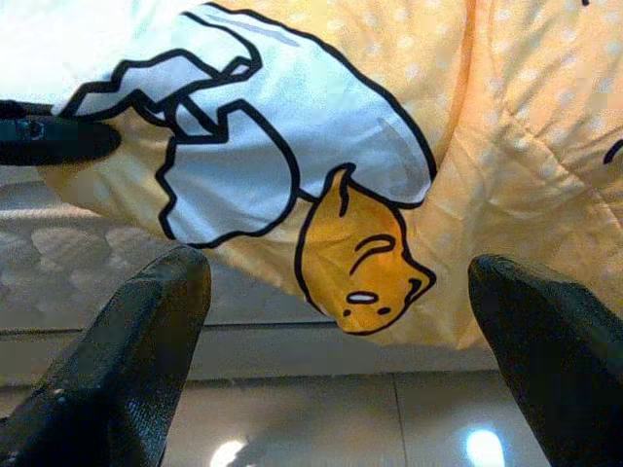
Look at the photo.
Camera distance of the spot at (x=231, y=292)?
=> 0.434 m
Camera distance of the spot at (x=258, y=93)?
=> 0.262 m
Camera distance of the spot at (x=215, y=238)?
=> 0.299 m
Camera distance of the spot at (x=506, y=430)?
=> 0.675 m
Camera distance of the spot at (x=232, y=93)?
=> 0.256 m
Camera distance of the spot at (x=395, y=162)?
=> 0.300 m
